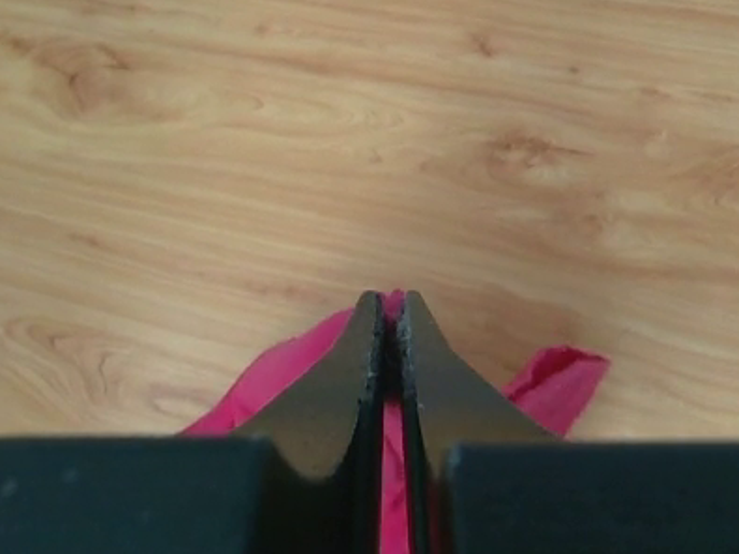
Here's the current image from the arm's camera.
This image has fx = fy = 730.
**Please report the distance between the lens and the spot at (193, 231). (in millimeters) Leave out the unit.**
466

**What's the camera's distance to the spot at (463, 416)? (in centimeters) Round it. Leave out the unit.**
9

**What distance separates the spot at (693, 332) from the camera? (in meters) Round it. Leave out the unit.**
0.38

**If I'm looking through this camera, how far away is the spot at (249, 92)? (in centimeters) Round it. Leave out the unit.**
47

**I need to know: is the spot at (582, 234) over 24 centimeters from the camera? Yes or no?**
Yes.

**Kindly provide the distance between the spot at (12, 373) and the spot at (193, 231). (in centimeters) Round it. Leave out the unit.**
15

